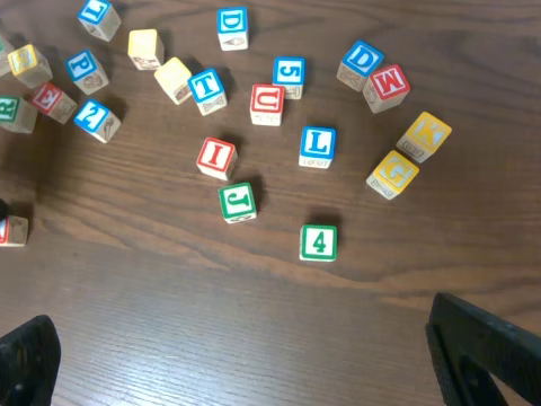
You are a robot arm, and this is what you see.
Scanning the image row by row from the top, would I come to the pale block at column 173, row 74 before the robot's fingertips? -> Yes.
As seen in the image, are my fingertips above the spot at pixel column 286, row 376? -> Yes.
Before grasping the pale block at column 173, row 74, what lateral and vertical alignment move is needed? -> I'd say 2.4 in left and 1.3 in up.
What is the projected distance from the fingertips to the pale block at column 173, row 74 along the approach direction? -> The pale block at column 173, row 74: 12.6 in.
